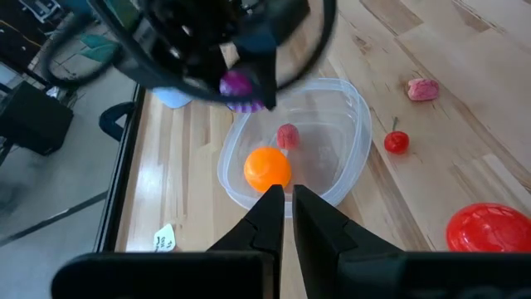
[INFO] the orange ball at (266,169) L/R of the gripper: Left
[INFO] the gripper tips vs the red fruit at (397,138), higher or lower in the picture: Lower
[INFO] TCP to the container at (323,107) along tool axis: 259 mm
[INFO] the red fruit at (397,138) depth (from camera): 272 mm
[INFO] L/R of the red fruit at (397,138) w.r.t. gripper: Right
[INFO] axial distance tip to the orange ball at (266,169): 174 mm
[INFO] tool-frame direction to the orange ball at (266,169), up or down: Down
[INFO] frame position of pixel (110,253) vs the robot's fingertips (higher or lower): Lower
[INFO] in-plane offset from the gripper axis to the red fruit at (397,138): Right by 121 mm; down by 24 mm
